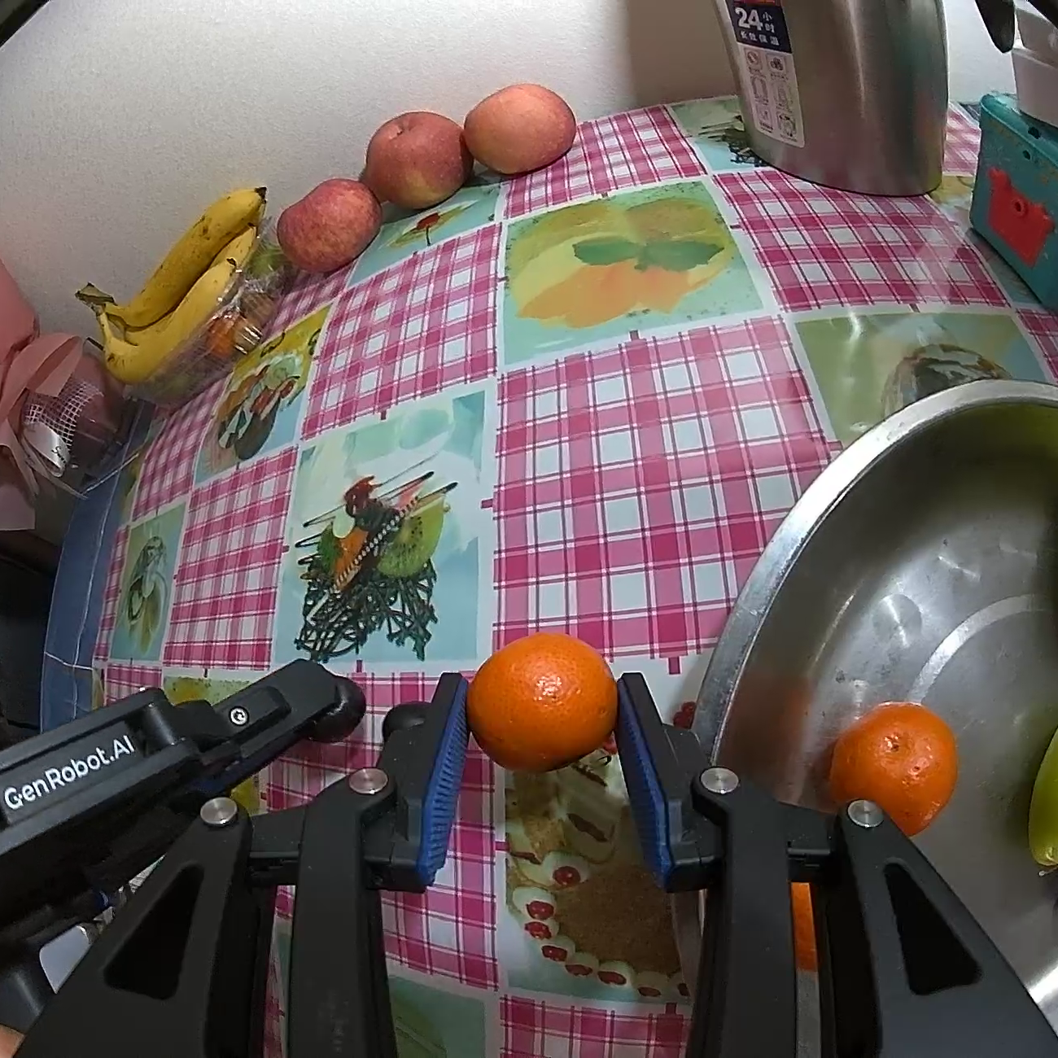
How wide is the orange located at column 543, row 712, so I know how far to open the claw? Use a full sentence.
The span of the orange located at column 543, row 712 from edge to edge is 3.6 cm.
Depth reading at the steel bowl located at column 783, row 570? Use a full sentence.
From the lens, the steel bowl located at column 783, row 570 is about 11.2 cm away.
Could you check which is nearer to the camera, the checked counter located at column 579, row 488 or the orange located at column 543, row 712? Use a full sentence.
The checked counter located at column 579, row 488 and the orange located at column 543, row 712 differ in depth, and the closer of them is the orange.
